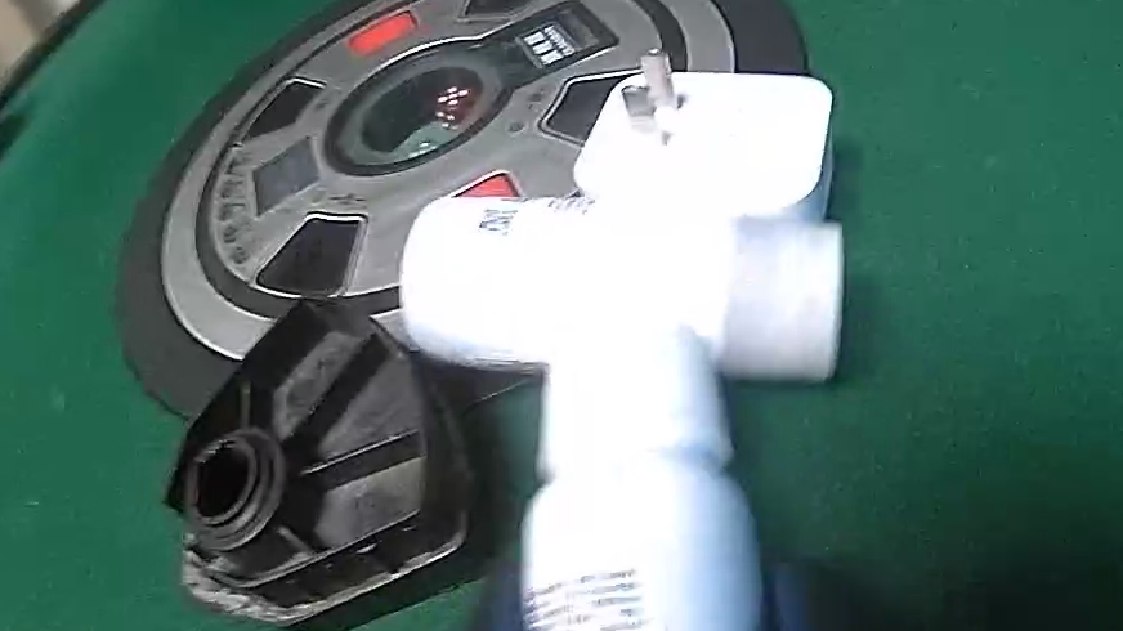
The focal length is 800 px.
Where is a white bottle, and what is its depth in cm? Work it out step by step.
Position in the image: (639, 544)
Opposite edges: (522, 584), (758, 563)
Size in pixels = √((758 - 522)² + (584 - 563)²) = 237 px
Real size ≈ 3.3 cm
Depth = focal length × real size / size in pixels = 800 × 3.3 / 237 = 11.1 cm
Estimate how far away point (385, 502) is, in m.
0.14
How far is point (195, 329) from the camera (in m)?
0.20
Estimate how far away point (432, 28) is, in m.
0.26
